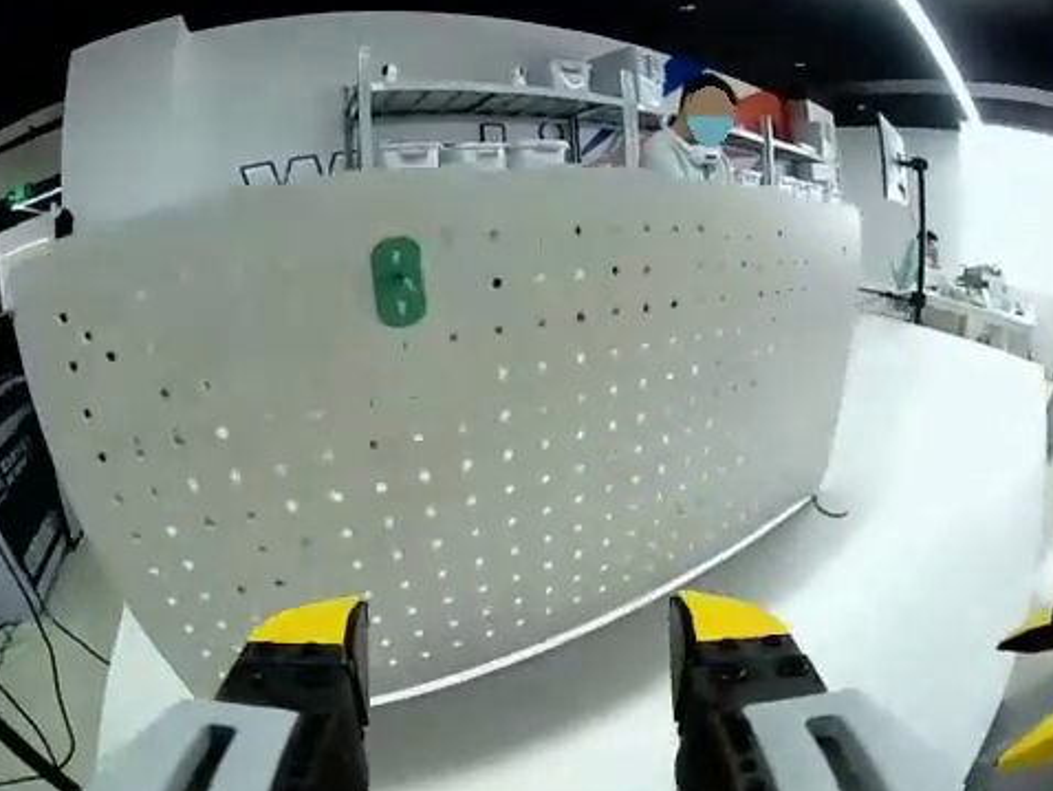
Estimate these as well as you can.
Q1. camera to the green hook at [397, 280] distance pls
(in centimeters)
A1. 22cm

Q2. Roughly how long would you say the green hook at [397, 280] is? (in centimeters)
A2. 4cm

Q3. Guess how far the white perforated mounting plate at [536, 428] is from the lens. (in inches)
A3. 11in

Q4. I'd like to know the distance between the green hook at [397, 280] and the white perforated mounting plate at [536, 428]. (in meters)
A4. 0.12m

